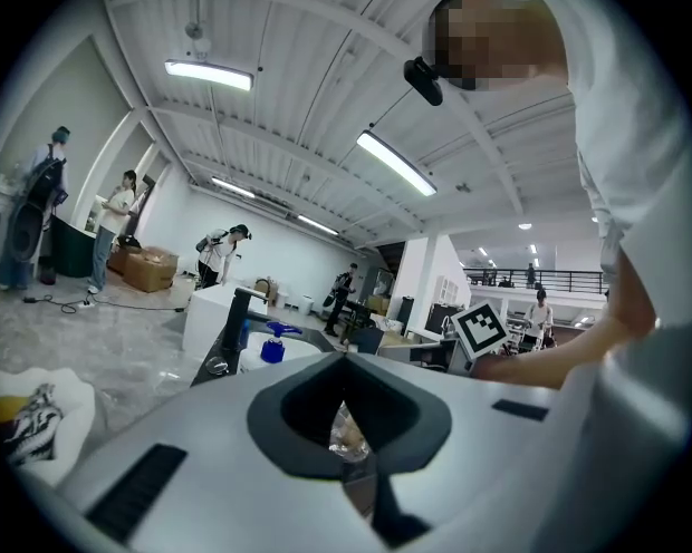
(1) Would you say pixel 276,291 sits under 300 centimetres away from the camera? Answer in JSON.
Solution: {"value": false}
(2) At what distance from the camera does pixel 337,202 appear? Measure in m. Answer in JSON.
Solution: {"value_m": 3.647}
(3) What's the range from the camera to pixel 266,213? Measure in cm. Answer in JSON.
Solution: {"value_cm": 430.1}
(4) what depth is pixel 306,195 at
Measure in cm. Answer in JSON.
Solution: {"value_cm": 370.2}
